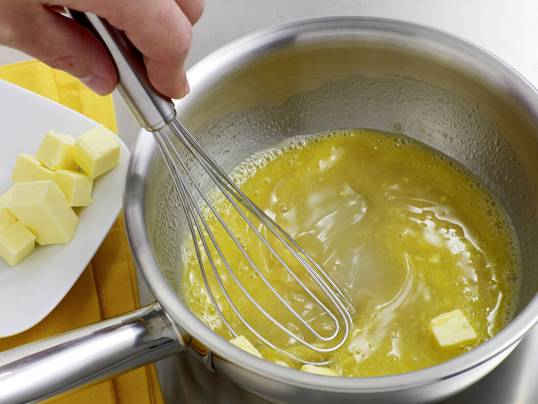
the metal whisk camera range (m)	0.340
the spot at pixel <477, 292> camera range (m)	0.377
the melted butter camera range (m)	0.397
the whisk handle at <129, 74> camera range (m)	0.294
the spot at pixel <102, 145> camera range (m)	0.401
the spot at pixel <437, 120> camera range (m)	0.421
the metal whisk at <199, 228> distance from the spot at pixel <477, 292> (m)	0.141
